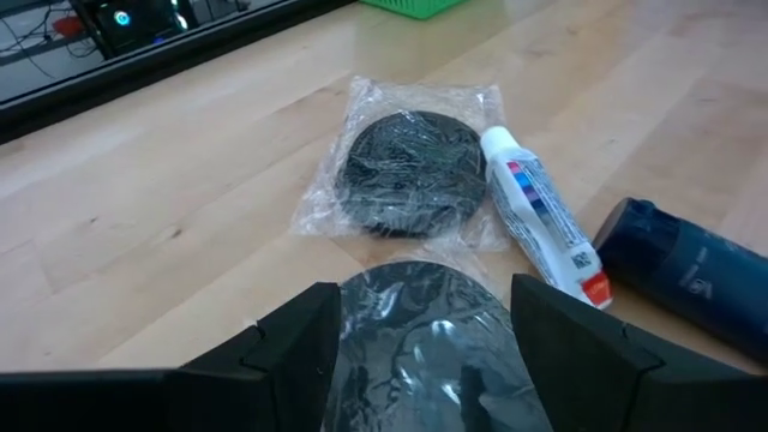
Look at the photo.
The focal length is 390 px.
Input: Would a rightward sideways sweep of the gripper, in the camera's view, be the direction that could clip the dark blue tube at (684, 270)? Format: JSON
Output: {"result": "yes"}
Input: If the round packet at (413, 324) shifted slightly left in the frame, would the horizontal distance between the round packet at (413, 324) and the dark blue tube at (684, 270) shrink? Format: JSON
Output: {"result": "no"}
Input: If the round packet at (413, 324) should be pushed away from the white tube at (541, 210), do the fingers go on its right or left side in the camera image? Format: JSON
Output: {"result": "right"}
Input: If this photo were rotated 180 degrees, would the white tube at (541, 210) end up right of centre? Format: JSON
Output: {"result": "no"}
